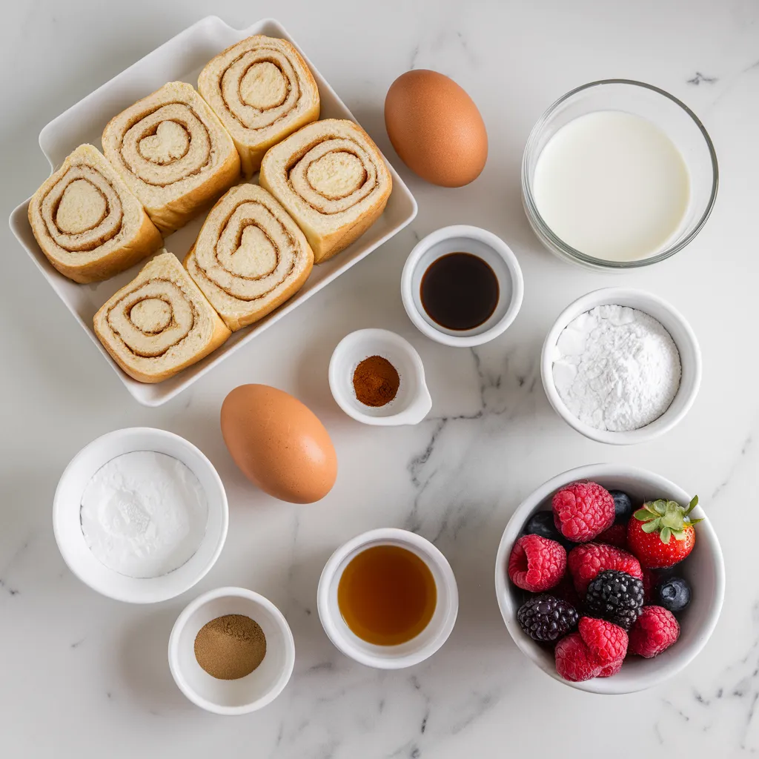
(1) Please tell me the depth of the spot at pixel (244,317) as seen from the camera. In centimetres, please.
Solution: About 53 centimetres.
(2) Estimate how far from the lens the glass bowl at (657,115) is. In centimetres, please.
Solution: About 55 centimetres.
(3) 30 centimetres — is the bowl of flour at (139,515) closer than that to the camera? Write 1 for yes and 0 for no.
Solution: 0
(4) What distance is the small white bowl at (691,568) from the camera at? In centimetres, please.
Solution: About 51 centimetres.
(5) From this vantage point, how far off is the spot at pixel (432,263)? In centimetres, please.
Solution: About 55 centimetres.
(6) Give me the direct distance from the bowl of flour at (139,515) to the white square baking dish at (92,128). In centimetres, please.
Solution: About 19 centimetres.
